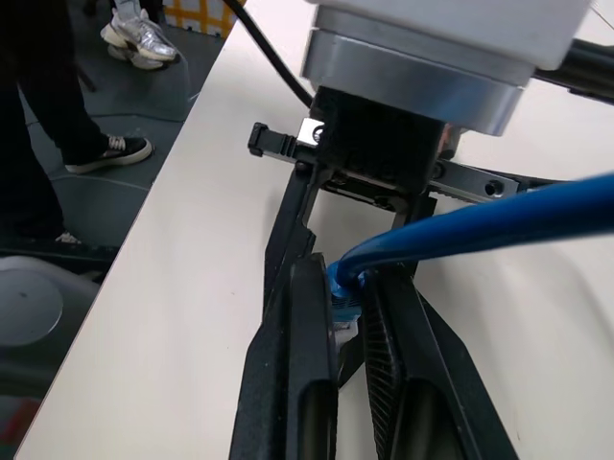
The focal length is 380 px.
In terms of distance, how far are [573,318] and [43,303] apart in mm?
334

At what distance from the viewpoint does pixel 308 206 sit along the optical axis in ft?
0.417

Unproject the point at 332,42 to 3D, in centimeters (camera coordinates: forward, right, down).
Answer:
(7.4, 0.6, -3.7)

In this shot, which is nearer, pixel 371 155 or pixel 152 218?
pixel 371 155

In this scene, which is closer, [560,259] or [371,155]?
[371,155]

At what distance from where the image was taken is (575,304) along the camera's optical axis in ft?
0.603

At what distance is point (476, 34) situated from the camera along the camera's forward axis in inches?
2.58

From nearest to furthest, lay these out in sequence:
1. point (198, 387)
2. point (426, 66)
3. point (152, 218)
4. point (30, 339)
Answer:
point (426, 66) < point (198, 387) < point (152, 218) < point (30, 339)

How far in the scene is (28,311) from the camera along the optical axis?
0.890ft

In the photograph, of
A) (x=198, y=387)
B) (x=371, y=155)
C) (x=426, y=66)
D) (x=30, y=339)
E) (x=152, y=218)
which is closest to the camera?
(x=426, y=66)

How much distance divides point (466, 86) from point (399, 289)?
0.135 ft

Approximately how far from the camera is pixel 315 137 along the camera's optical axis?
0.121m

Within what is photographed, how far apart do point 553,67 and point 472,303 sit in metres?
0.134

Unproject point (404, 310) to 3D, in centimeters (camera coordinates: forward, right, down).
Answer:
(7.0, 1.9, 1.4)

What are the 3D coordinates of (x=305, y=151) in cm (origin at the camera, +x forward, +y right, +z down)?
(12.4, 0.1, -2.7)

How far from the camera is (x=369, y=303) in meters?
0.076

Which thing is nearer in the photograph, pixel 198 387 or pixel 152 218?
pixel 198 387

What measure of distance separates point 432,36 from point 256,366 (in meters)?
0.066

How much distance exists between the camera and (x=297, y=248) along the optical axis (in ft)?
0.402

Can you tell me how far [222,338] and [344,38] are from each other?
0.402 feet

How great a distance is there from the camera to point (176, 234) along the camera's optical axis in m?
0.185

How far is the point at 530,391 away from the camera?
0.157 metres

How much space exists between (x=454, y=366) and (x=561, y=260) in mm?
177
